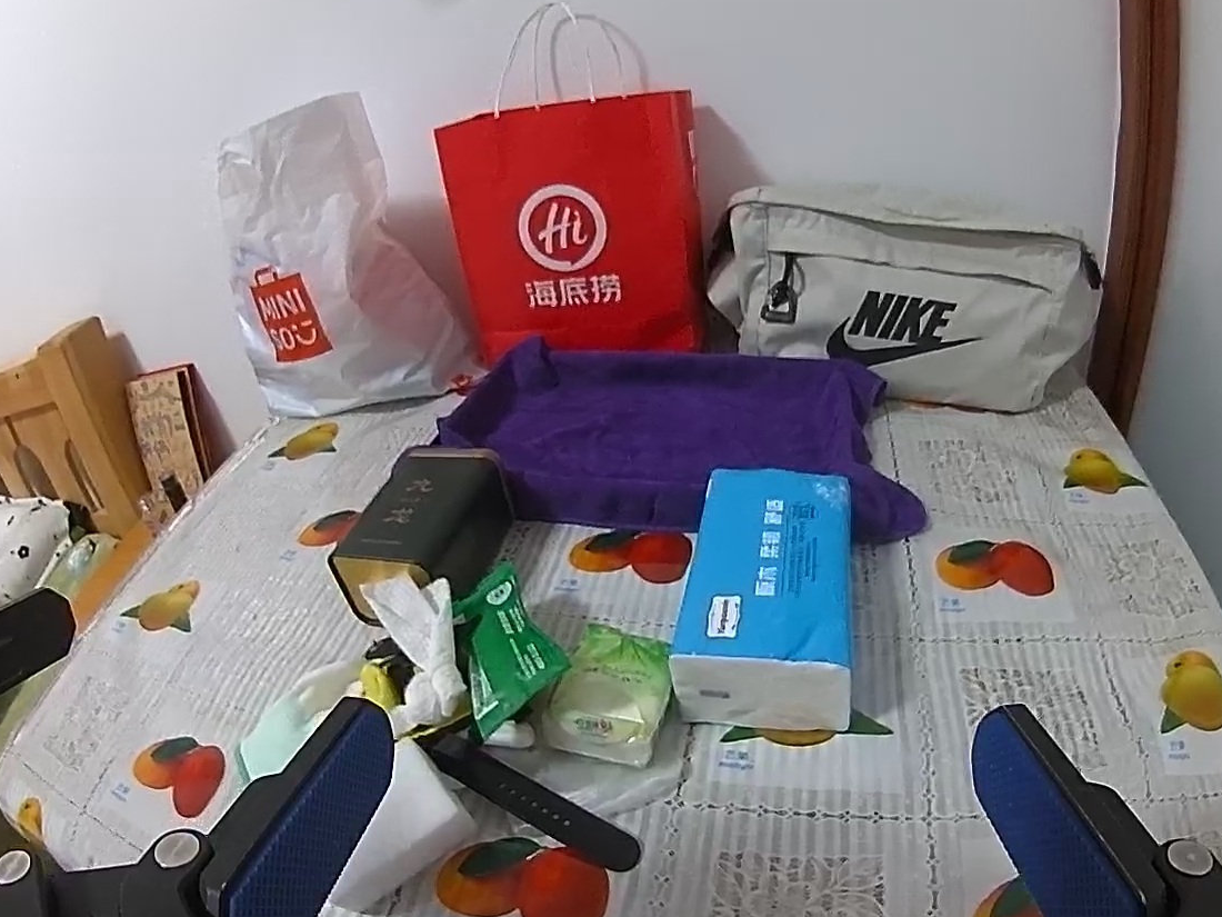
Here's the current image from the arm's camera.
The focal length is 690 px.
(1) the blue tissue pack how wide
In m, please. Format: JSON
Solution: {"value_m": 0.085}
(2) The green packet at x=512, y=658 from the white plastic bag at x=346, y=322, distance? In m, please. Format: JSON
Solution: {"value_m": 0.433}
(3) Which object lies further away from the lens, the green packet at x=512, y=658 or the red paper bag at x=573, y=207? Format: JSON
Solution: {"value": "red paper bag"}
